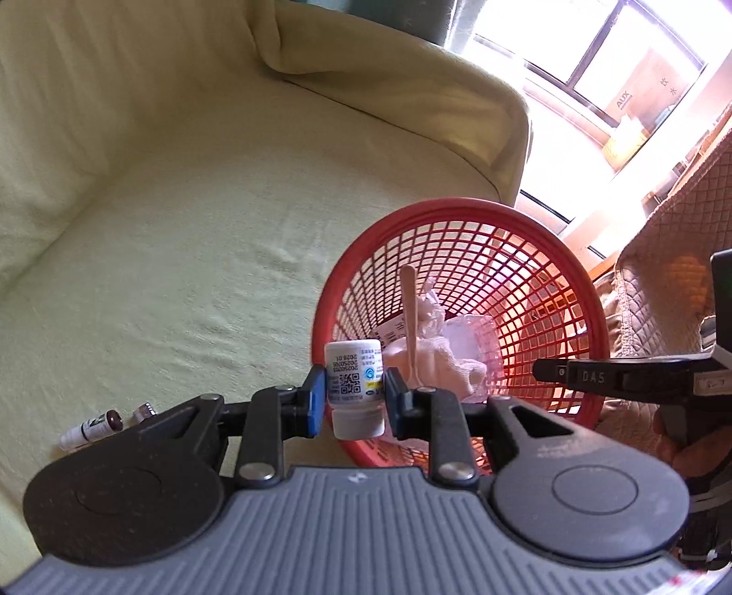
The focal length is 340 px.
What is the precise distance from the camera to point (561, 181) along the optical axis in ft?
4.071

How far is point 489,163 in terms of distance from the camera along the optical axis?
0.584 metres

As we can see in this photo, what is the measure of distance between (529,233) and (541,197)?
1066 mm

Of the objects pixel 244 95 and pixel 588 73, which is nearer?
pixel 244 95

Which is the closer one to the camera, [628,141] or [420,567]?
[420,567]

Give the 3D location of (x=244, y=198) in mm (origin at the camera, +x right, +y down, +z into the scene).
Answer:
(-162, -136, 435)

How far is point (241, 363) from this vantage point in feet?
1.136

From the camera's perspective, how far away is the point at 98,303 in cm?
32.7

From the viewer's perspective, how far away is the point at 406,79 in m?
0.513

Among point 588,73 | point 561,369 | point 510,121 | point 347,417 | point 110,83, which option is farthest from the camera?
point 588,73

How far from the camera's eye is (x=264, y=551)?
0.042 metres

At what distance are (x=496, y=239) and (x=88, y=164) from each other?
507 millimetres

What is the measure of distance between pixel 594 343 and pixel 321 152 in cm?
46.0

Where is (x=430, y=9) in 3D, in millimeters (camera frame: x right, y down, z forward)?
(124, -533, 456)

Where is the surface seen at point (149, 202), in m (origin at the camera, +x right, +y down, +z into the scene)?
(-0.297, -0.134, 0.398)

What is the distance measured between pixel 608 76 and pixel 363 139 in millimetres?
1871

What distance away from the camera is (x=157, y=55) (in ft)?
1.108

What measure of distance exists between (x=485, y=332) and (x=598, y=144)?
1980mm

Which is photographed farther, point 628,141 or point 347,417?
point 628,141

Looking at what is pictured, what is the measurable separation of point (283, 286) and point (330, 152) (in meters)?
0.251

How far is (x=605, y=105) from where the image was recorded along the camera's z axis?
4.640 feet

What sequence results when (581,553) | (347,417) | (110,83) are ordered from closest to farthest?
(581,553) → (347,417) → (110,83)

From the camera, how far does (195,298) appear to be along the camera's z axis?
36.3 centimetres
